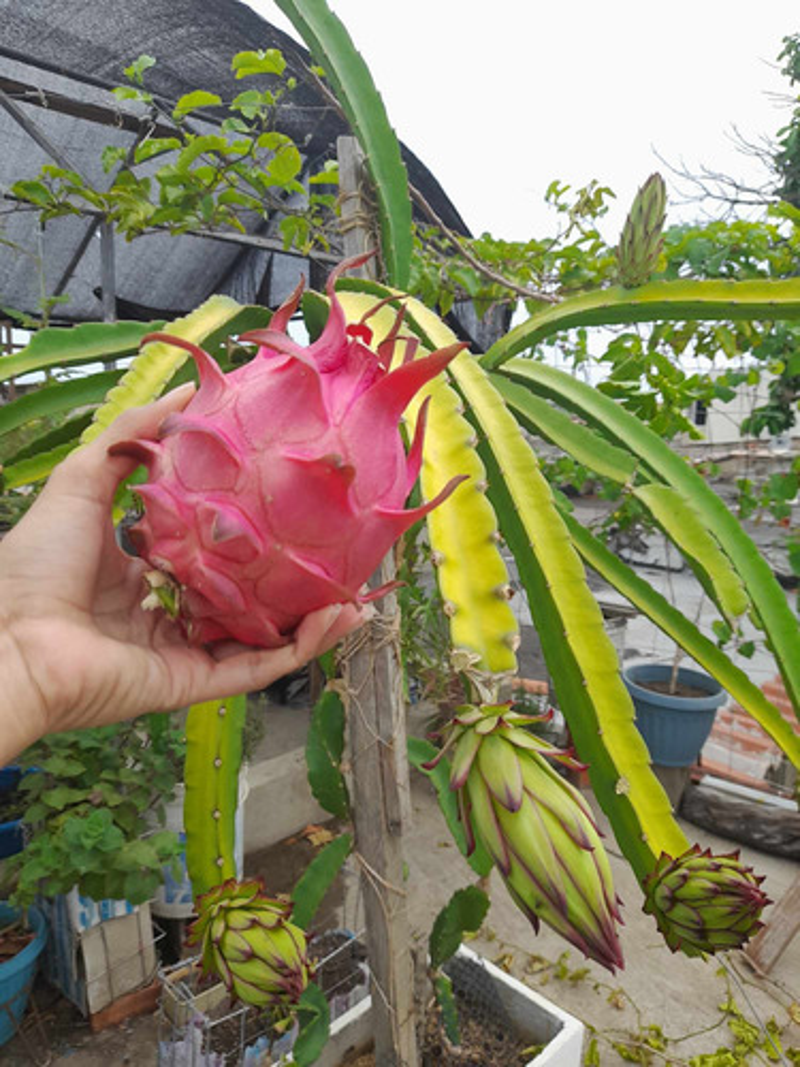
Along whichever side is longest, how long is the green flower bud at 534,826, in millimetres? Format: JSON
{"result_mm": 176}
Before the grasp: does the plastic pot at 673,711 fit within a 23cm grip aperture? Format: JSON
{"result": false}
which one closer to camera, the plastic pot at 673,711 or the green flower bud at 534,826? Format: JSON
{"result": "green flower bud"}
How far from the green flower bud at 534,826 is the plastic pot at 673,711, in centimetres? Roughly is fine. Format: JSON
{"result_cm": 208}
